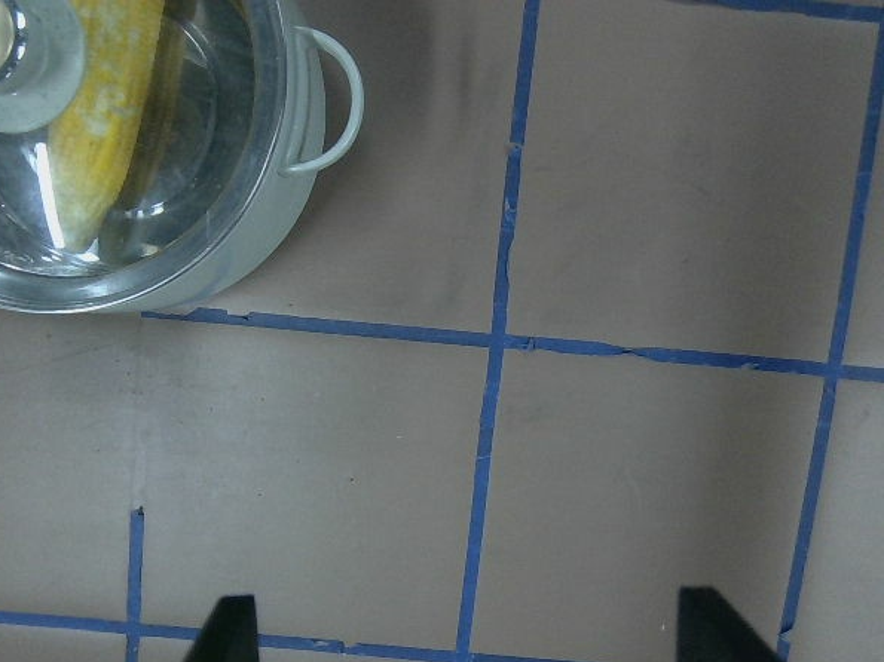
<question>relative position of the corn at (92, 137) wrt fingertips in gripper coords
No need to be exact. Tell me briefly.</question>
<answer>You'd move 19 cm left, 15 cm up and 23 cm forward.</answer>
